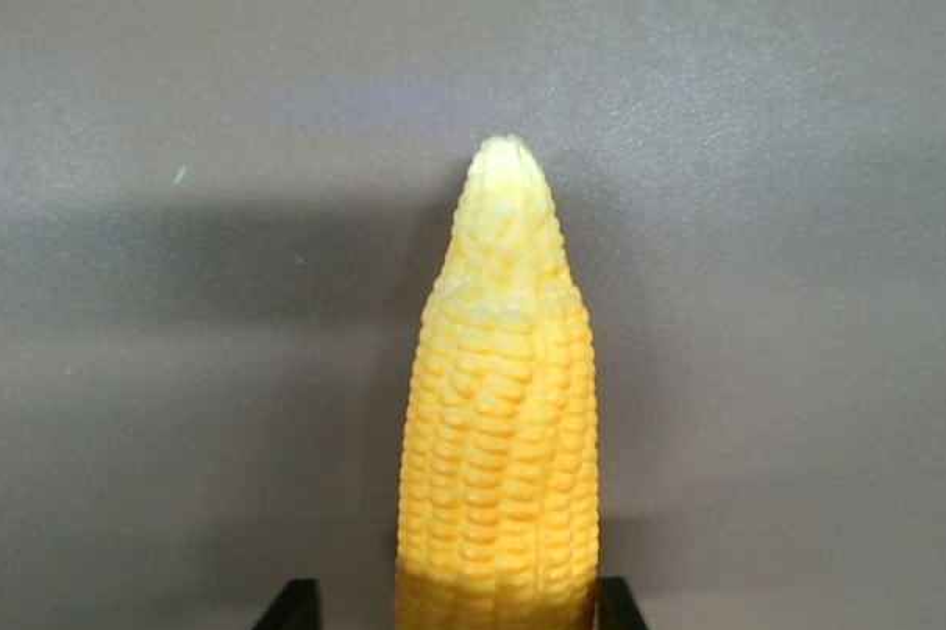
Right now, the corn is 0.059 m from the gripper tips.
